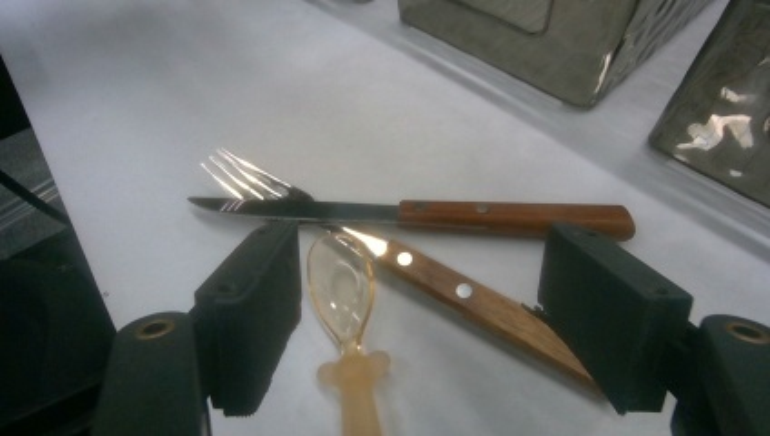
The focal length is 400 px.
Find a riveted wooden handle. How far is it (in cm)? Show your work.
Pixel: (505, 218)
Endpoints: (398, 217), (632, 222)
Span in pixels = √((632 - 398)² + (222 - 217)²) = 234 px
Real span ≈ 9.7 cm
Depth = focal length × real span / span in pixels = 400 × 9.7 / 234 = 16.6 cm
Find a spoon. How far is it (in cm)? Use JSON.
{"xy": [340, 277], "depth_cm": 17.6}
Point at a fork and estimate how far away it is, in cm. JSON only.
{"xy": [485, 307], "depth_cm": 14.9}
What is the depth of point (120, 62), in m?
0.29
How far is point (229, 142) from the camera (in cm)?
23.2
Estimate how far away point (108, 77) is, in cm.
28.4
